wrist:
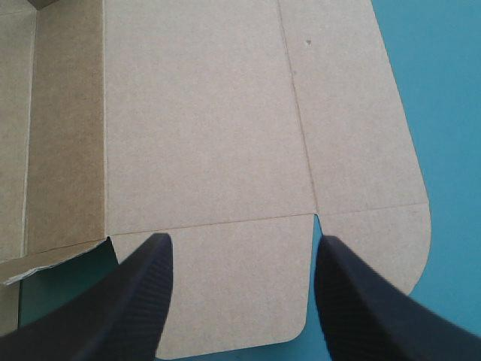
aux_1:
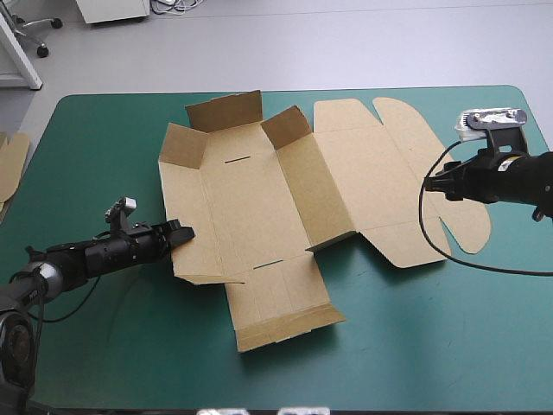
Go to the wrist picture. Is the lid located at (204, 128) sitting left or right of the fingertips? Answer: left
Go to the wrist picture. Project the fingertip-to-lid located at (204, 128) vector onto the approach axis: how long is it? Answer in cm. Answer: 25.0
